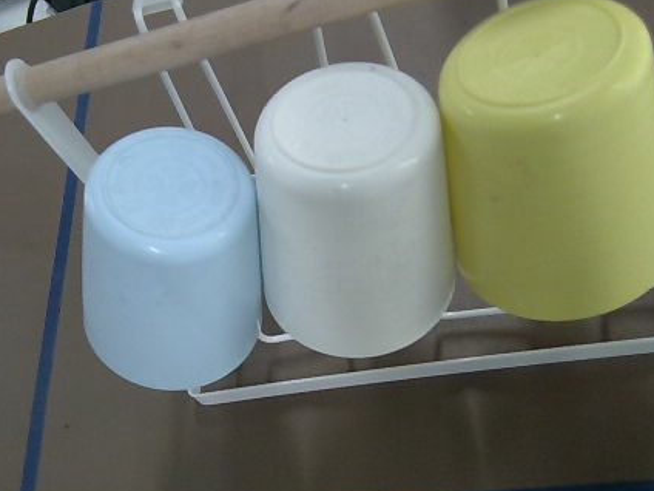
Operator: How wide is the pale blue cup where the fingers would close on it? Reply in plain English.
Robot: Probably around 6.0 cm.
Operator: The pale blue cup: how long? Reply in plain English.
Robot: I'd put the pale blue cup at 9.9 cm.
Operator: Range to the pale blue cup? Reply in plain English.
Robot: About 23.5 cm from the camera.
